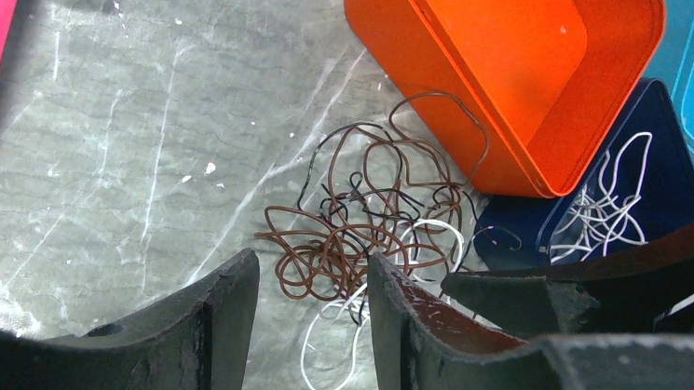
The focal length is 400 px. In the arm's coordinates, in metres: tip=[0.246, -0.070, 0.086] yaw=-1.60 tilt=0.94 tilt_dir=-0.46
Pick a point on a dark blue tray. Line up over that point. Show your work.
Dark blue tray: at (671, 207)
Spot straight below the gripper: (245, 231)
Gap right in the image ≈ 0.401 m
Gap up in the image ≈ 0.007 m
Image right, in the arm's axes = (cos(yaw), sin(yaw)) = (cos(-1.60), sin(-1.60)) = (-0.029, -1.000)
Image up, in the arm's axes = (-sin(yaw), cos(yaw)) = (1.000, -0.029)
Move = gap right * image right + gap up * image up = 0.401 * (-0.029, -1.000) + 0.007 * (1.000, -0.029) = (-0.005, -0.401) m
New position = tip + move = (0.246, -0.070) + (-0.005, -0.401) = (0.241, -0.471) m
Distance to move = sqrt((-0.005)^2 + (-0.401)^2) = 0.401 m
Lined up to begin with (within 0.02 m)? 0.401 >= 0.02, so no
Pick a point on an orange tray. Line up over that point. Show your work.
Orange tray: at (537, 48)
Spot straight below the gripper: (245, 231)
Gap right in the image ≈ 0.232 m
Gap up in the image ≈ 0.134 m
Image right, in the arm's axes = (cos(yaw), sin(yaw)) = (cos(-1.60), sin(-1.60)) = (-0.029, -1.000)
Image up, in the arm's axes = (-sin(yaw), cos(yaw)) = (1.000, -0.029)
Move = gap right * image right + gap up * image up = 0.232 * (-0.029, -1.000) + 0.134 * (1.000, -0.029) = (0.127, -0.236) m
New position = tip + move = (0.246, -0.070) + (0.127, -0.236) = (0.373, -0.306) m
Distance to move = sqrt(0.127^2 + (-0.236)^2) = 0.268 m
Lined up to begin with (within 0.02 m)? 0.268 >= 0.02, so no
